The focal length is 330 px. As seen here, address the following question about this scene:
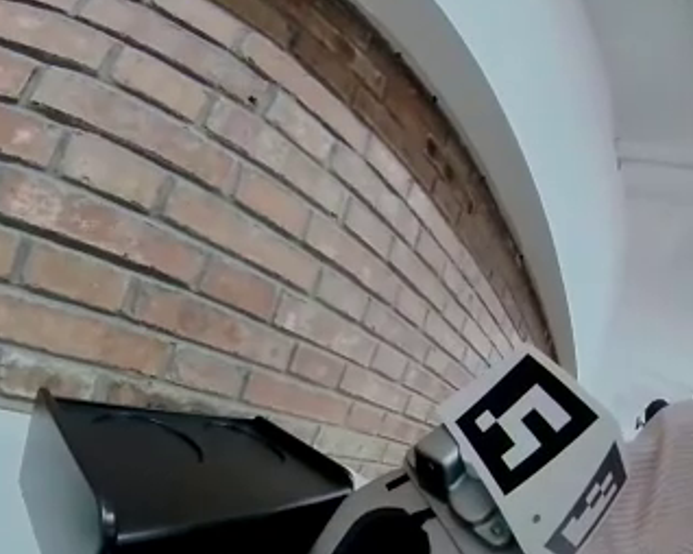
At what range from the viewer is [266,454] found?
0.848 ft

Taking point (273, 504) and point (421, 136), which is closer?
point (273, 504)

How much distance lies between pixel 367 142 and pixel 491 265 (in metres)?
0.539

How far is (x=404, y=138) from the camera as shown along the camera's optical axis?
62.5 centimetres

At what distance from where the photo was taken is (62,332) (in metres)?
0.247

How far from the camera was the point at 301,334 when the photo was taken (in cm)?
47.9

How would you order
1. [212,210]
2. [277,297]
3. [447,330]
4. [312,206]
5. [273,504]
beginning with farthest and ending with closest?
[447,330], [312,206], [277,297], [212,210], [273,504]

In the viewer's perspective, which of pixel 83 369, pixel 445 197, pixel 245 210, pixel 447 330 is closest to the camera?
pixel 83 369

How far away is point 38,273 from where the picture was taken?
23.3 cm

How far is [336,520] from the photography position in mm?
175

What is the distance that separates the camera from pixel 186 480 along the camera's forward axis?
0.147 metres

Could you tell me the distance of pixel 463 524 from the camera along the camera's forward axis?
140 millimetres

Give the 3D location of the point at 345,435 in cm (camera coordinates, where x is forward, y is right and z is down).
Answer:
(57.8, 1.1, 28.8)

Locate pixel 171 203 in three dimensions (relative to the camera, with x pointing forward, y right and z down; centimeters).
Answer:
(33.7, -18.2, -9.0)

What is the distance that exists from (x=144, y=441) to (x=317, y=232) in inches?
14.74

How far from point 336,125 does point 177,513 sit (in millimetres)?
524

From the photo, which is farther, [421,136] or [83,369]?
[421,136]

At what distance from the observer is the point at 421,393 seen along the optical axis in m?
0.756

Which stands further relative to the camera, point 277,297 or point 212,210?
point 277,297

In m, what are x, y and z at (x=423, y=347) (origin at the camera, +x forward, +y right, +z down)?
(0.729, 0.169, 0.144)

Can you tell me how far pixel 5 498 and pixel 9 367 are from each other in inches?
6.37

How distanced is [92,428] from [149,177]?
0.895 ft

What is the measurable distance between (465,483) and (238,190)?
0.374 metres
